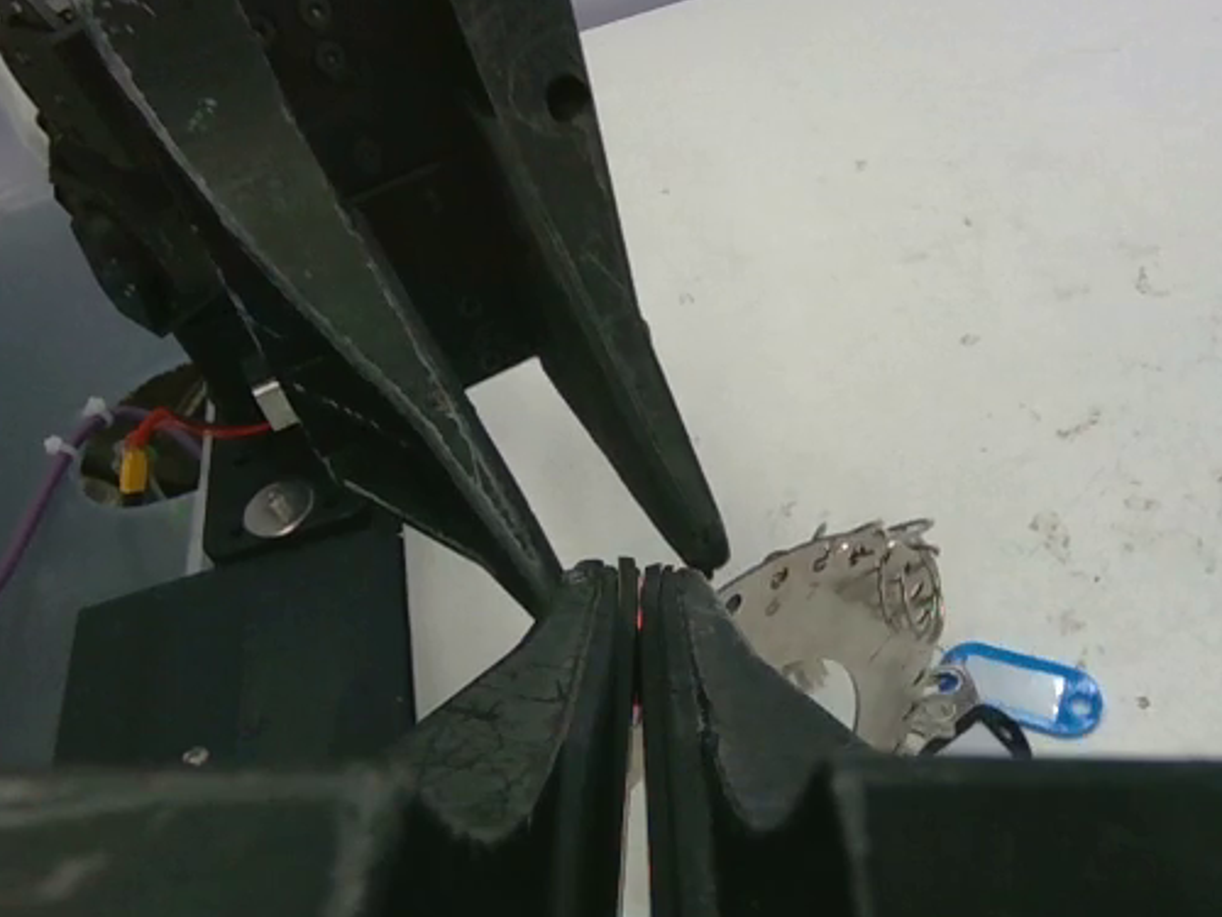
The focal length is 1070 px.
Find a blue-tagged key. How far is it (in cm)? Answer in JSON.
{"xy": [1044, 693], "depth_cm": 32.2}
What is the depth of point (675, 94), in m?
0.61
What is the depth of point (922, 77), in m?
0.57
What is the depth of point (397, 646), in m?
0.38
